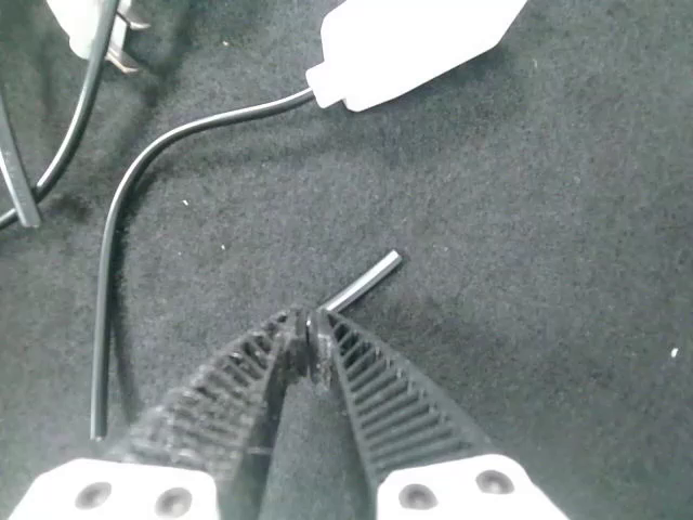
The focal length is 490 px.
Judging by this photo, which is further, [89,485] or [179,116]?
[179,116]

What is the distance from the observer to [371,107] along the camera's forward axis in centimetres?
14.2

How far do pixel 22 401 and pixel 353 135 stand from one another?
119mm

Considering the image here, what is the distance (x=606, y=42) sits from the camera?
0.14 m

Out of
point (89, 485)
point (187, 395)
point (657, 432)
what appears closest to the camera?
point (89, 485)

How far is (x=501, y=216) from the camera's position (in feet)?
0.45

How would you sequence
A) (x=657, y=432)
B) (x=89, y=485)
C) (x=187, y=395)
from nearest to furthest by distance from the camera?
(x=89, y=485)
(x=187, y=395)
(x=657, y=432)

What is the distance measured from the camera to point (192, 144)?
0.468ft

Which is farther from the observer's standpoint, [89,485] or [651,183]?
[651,183]

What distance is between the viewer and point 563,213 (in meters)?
0.14

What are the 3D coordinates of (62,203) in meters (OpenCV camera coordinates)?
(-0.080, -0.014, 0.143)

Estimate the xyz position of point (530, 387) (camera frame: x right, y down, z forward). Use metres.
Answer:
(0.051, 0.036, 0.133)

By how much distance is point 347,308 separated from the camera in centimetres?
13.7

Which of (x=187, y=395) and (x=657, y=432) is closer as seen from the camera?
(x=187, y=395)

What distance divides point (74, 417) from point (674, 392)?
164 millimetres

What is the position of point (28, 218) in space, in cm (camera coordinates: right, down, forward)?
(-8.4, -0.9, 13.3)

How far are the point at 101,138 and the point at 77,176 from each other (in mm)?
13

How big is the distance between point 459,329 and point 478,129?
2.24 inches

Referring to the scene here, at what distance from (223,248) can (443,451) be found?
8.3 cm

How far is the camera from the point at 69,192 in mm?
143

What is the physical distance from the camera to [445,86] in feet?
0.47

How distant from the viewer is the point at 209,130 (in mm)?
143

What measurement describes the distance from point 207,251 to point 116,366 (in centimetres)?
4.1
